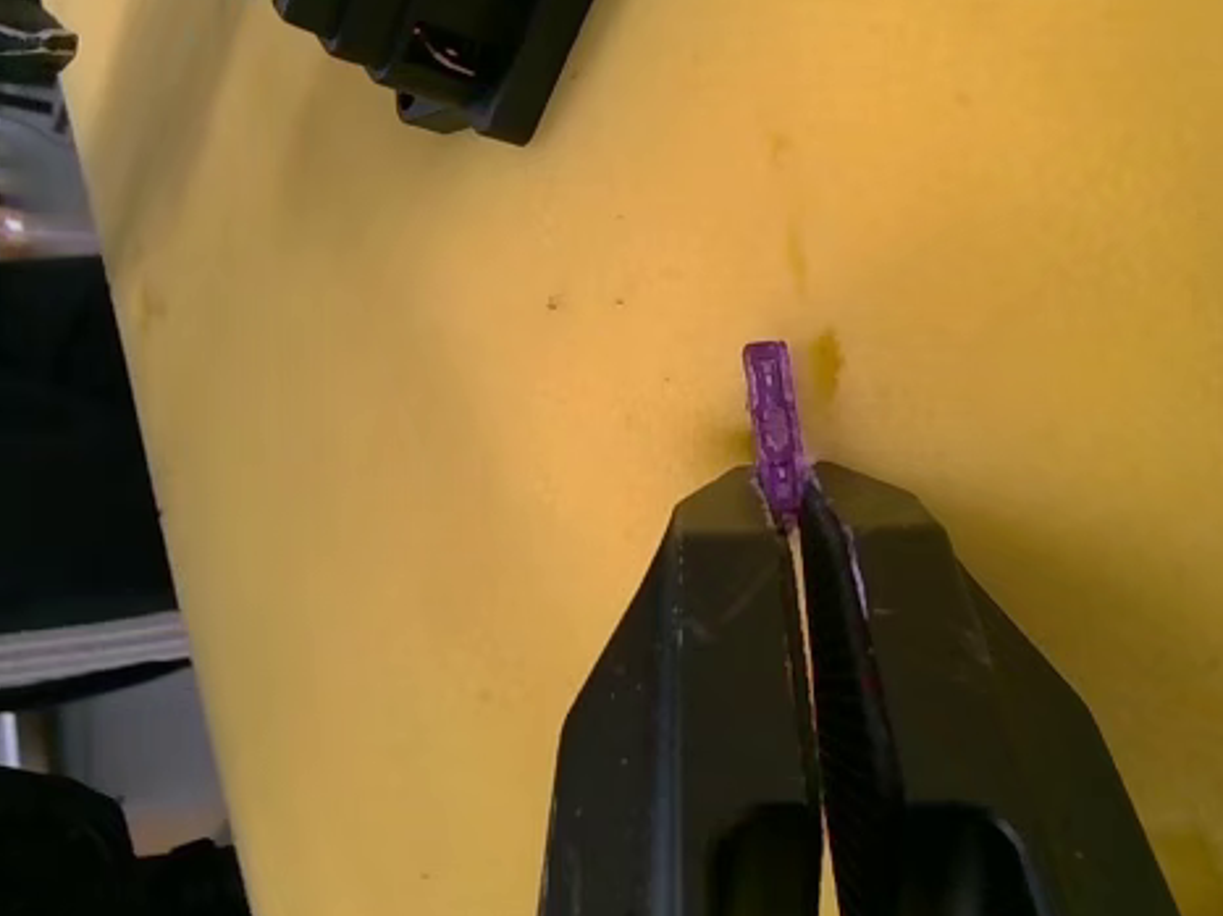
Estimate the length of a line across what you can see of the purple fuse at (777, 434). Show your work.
Real size ≈ 1.8 cm
Opposite edges: (766, 343), (789, 528)
Size in the image = sqrt((789 - 766)^2 + (528 - 343)^2) = 186 px
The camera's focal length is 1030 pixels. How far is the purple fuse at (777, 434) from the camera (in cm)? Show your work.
Depth = focal length * real size / size in the image = 1030 * 1.8 / 186 = 10.0 cm
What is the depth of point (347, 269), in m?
0.19
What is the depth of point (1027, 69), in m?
0.09
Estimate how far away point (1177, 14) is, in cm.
7.8
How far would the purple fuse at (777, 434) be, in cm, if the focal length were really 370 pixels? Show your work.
Depth = focal length * real size / size in the image = 370 * 1.8 / 186 = 3.6 cm
